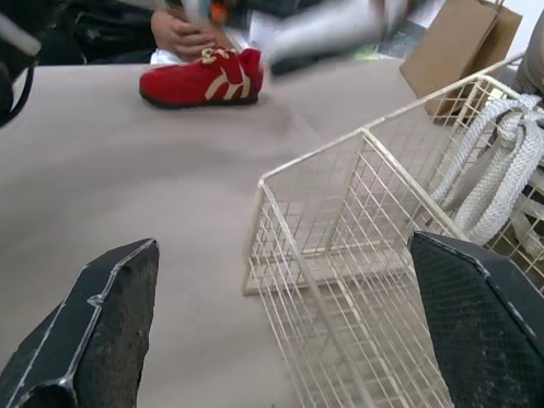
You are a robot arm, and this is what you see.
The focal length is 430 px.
Looking through the camera, the point at column 209, row 7 is about 11 inches away.
The distance between the lens and the point at column 80, row 191 is 15 inches.
The camera depth at the point at column 239, row 290 is 13 inches.
The point at column 203, row 67 is farther from the camera than the point at column 521, row 66 by 10 inches.
The point at column 368, row 313 sits 13 inches from the camera.
The camera sees the point at column 2, row 18 at a depth of 10 inches.
Straight-line distance, the point at column 80, row 191 to the point at column 2, row 18: 6 inches.
